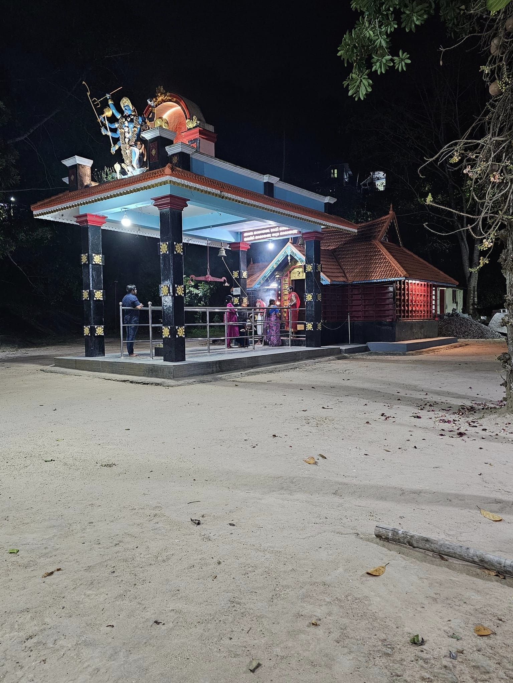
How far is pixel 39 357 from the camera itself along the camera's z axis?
1558 centimetres

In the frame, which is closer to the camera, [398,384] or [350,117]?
[398,384]

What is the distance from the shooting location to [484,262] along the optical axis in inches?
236

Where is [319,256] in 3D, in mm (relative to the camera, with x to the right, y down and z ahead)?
(2028, -2741, 14773)

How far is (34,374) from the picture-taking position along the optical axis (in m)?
10.9

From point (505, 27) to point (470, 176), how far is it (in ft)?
5.43

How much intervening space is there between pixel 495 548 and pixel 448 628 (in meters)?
0.86

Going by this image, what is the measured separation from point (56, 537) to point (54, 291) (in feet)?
75.0

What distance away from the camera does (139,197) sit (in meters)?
10.5

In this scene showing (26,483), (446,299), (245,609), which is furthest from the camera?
(446,299)

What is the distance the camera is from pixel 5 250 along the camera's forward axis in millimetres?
17797

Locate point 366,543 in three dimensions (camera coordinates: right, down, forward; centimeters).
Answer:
(66, 122, 275)

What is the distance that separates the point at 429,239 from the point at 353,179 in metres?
35.8

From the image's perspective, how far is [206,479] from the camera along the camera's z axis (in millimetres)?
3873

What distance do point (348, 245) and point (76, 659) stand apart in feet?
57.1

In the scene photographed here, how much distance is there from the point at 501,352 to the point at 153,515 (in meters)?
16.3

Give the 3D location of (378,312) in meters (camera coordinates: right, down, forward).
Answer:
(4.49, -1.05, 16.78)

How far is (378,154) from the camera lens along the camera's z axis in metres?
26.7

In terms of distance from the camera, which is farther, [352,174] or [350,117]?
[352,174]

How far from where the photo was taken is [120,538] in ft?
9.29

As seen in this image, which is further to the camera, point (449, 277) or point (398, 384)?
point (449, 277)

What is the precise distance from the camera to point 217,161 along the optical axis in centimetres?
1059

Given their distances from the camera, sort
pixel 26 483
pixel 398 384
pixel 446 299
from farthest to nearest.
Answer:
1. pixel 446 299
2. pixel 398 384
3. pixel 26 483
